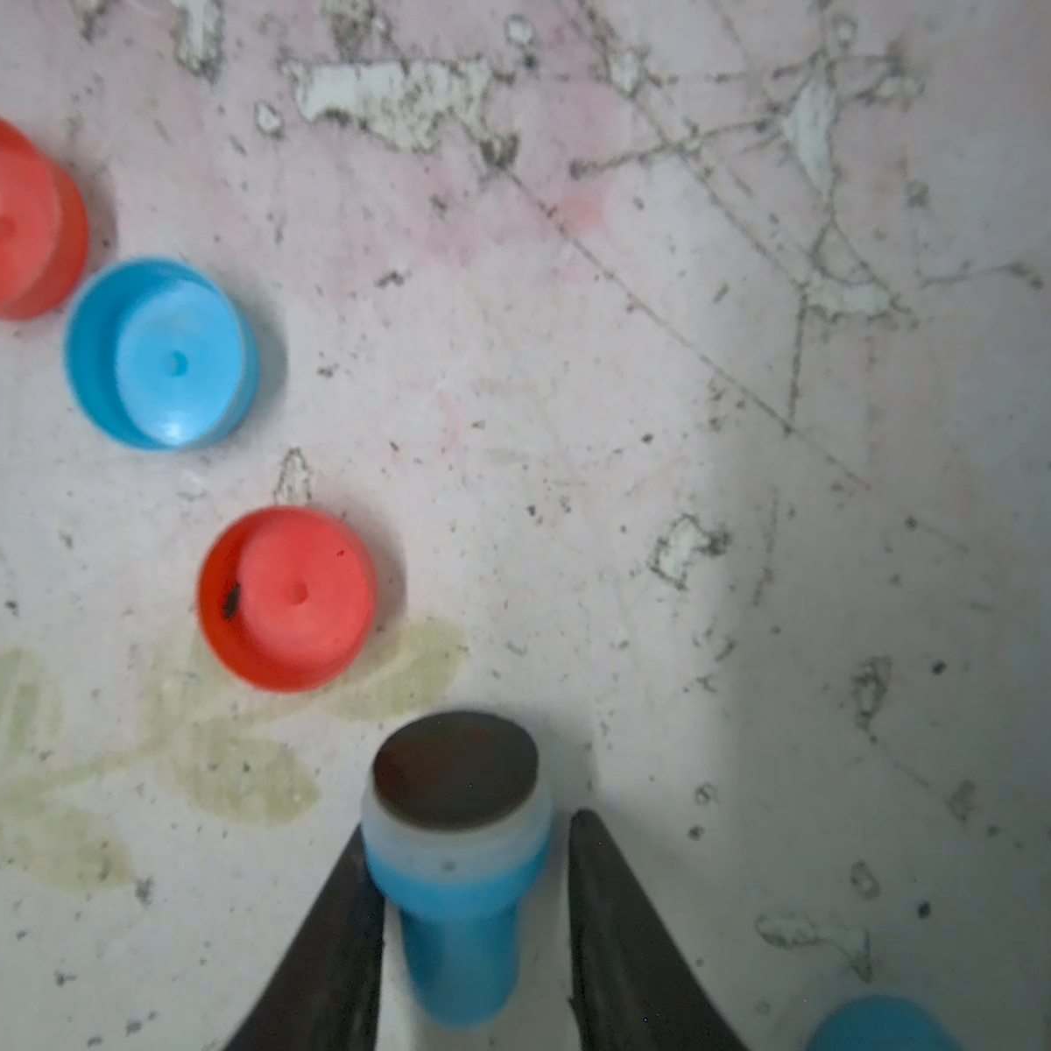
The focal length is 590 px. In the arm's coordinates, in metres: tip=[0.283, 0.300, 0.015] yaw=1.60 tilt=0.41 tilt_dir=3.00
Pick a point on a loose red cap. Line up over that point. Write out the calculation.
Loose red cap: at (288, 597)
Going straight down, the gripper lands at: (475, 849)
Gap right in the picture ≈ -0.030 m
Gap up in the picture ≈ 0.038 m
Picture right, in the arm's axes = (cos(yaw), sin(yaw)) = (cos(1.60), sin(1.60)) = (-0.029, 1.000)
Picture up, in the arm's axes = (-sin(yaw), cos(yaw)) = (-1.000, -0.029)
Move = gap right * picture right + gap up * picture up = -0.030 * (-0.029, 1.000) + 0.038 * (-1.000, -0.029) = (-0.037, -0.031) m
Target = tip + move = (0.283, 0.300) + (-0.037, -0.031) = (0.246, 0.269) m
Length of the move = sqrt((-0.037)^2 + (-0.031)^2) = 0.048 m
Already lined up (within 0.02 m)? 0.048 >= 0.02, so no
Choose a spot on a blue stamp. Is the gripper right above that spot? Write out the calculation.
Blue stamp: at (460, 872)
Going straight down, the gripper lands at: (475, 849)
Gap right in the picture ≈ -0.004 m
Gap up in the picture ≈ 0.009 m (as if seen from straight overhead; perspective puts the point's pixel below the landing spot)
Picture right, in the arm's axes = (cos(yaw), sin(yaw)) = (cos(1.60), sin(1.60)) = (-0.029, 1.000)
Picture up, in the arm's axes = (-sin(yaw), cos(yaw)) = (-1.000, -0.029)
Move = gap right * picture right + gap up * picture up = -0.004 * (-0.029, 1.000) + 0.009 * (-1.000, -0.029) = (-0.009, -0.004) m
Target = tip + move = (0.283, 0.300) + (-0.009, -0.004) = (0.274, 0.296) m
Length of the move = sqrt((-0.009)^2 + (-0.004)^2) = 0.010 m
Lined up (within 0.02 m)? 0.010 < 0.02, so yes
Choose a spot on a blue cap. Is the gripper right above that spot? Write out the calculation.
Blue cap: at (164, 353)
Going straight down, the gripper lands at: (475, 849)
Gap right in the picture ≈ -0.049 m
Gap up in the picture ≈ 0.073 m
Picture right, in the arm's axes = (cos(yaw), sin(yaw)) = (cos(1.60), sin(1.60)) = (-0.029, 1.000)
Picture up, in the arm's axes = (-sin(yaw), cos(yaw)) = (-1.000, -0.029)
Move = gap right * picture right + gap up * picture up = -0.049 * (-0.029, 1.000) + 0.073 * (-1.000, -0.029) = (-0.072, -0.051) m
Target = tip + move = (0.283, 0.300) + (-0.072, -0.051) = (0.211, 0.249) m
Length of the move = sqrt((-0.072)^2 + (-0.051)^2) = 0.088 m
Lined up (within 0.02 m)? 0.088 >= 0.02, so no
